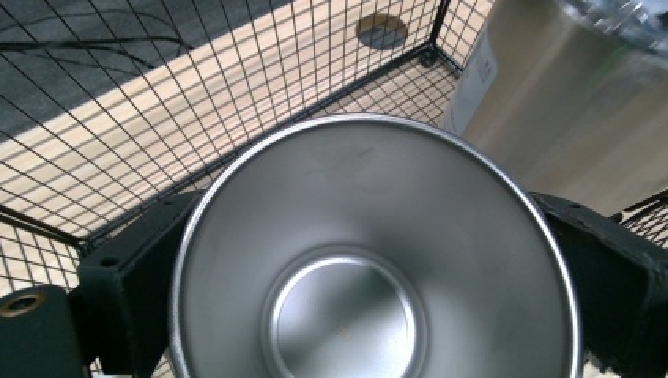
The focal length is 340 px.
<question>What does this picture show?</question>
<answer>A round grey metal bowl held between black gripper jaws above a black wire basket, with a shiny metal container at the upper right.</answer>
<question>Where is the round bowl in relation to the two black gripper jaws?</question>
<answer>The bowl is between the two black jaws.</answer>
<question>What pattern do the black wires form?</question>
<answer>A grid</answer>
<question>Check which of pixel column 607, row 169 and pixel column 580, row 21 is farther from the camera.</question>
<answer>pixel column 607, row 169</answer>
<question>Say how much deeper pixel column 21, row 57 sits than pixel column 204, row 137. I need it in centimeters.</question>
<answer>81.1</answer>
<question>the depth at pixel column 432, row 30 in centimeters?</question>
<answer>30.1</answer>
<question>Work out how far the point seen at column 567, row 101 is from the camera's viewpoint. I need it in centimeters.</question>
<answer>9.3</answer>
